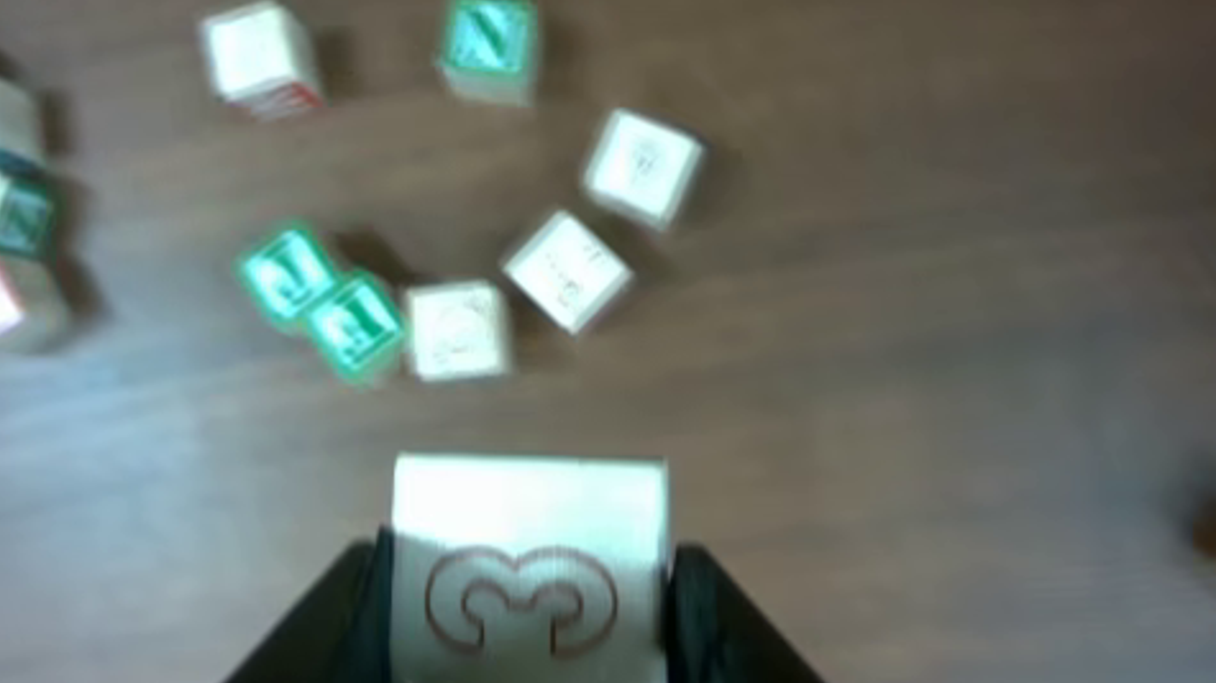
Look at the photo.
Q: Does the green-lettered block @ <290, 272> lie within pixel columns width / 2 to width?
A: No
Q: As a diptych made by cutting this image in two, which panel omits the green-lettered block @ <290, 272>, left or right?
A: Right
